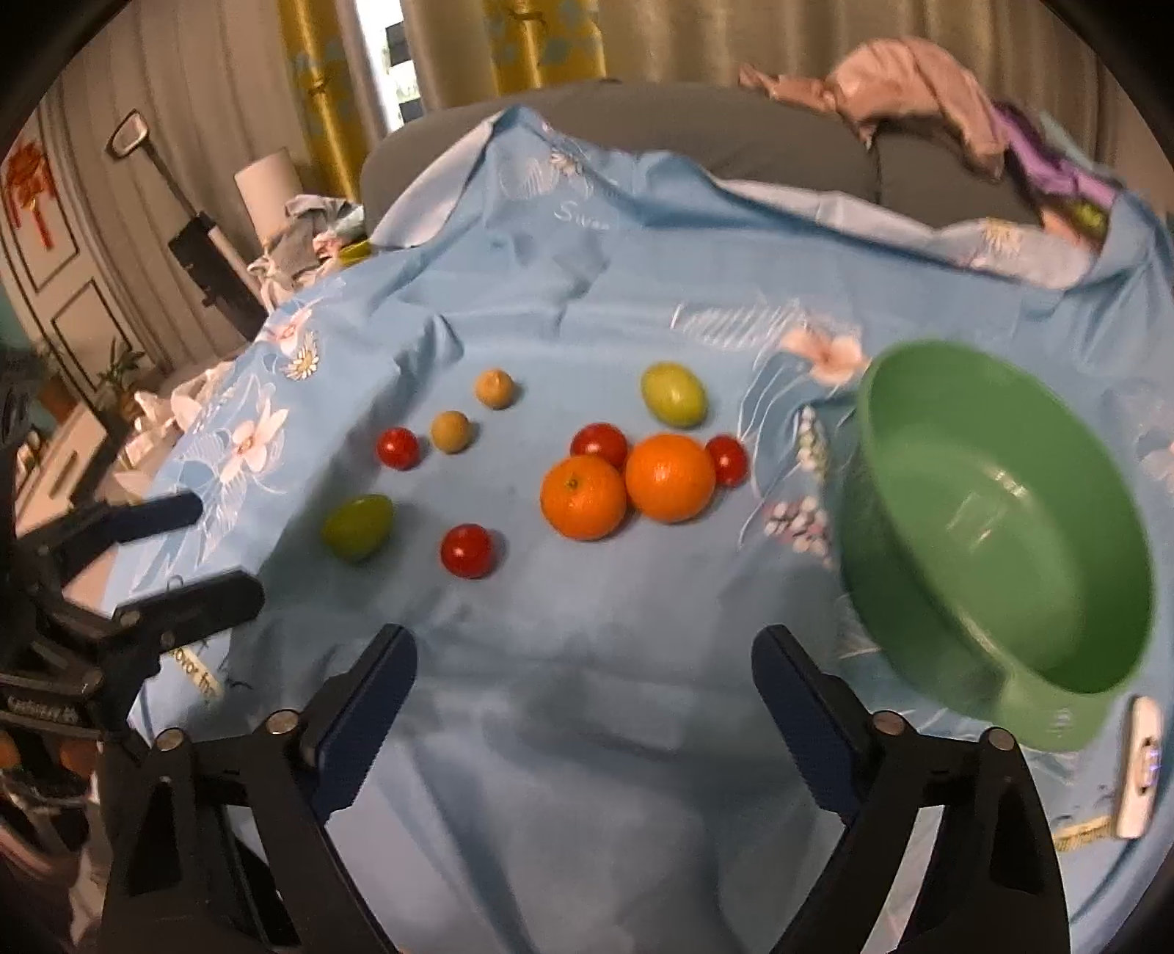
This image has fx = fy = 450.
Which direction, right or left as seen in the image, should the red fruit at x=467, y=548 be nudged to get it closer to the yellow-green fruit at x=674, y=395?
right
Rotate the picture 90 degrees clockwise. Does the yellow-green fruit at x=674, y=395 end up above or below the red fruit at x=467, y=548?
below
If the camera had to face away from the green bowl at x=947, y=531, which way would it rotate, left or right?
left
Going by the picture, should the green bowl at x=947, y=531 be shifted right or left to make it less off-centre?
left
